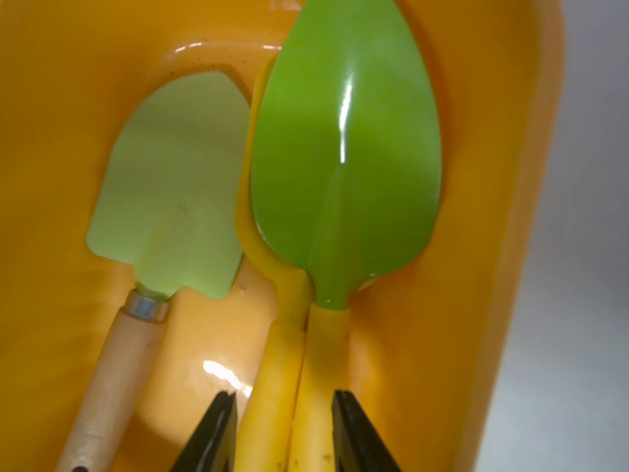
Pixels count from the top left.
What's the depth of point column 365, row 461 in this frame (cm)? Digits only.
6.9
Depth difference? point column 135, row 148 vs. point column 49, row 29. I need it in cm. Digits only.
3.7
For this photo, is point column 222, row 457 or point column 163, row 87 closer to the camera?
point column 222, row 457
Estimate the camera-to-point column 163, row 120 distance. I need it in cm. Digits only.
12.9
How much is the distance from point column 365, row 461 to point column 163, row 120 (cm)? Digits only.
13.8
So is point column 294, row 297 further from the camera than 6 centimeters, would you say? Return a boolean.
true
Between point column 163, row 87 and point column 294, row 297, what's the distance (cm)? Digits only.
10.4
